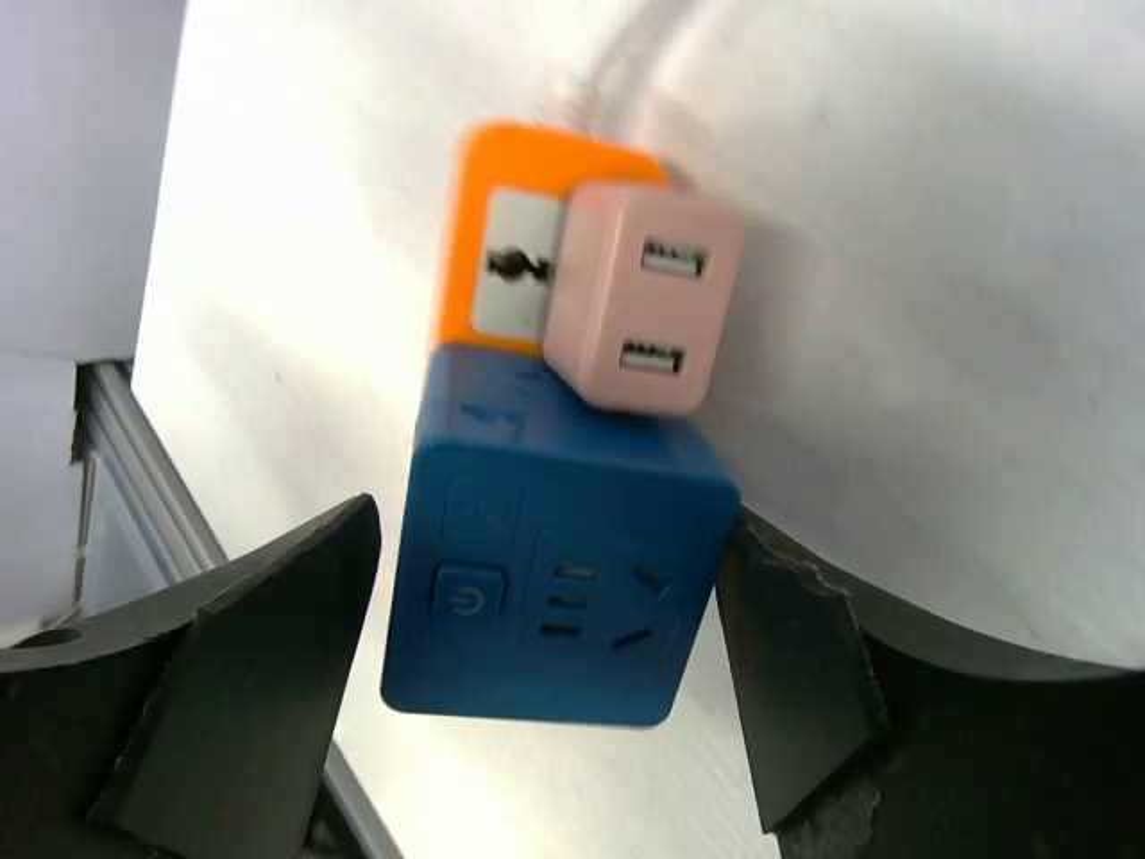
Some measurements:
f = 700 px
Wider than 33 millimetres? I mean the blue plug. Return a boolean.
Answer:
true
What's the depth to the pink adapter (millimetres)? Answer in a sentence.
Answer:
In camera coordinates, the pink adapter has a depth of 124 millimetres.
please estimate depth for the blue plug
(in millimetres) Answer in a sentence.
Answer:
From the lens, the blue plug is about 121 millimetres away.
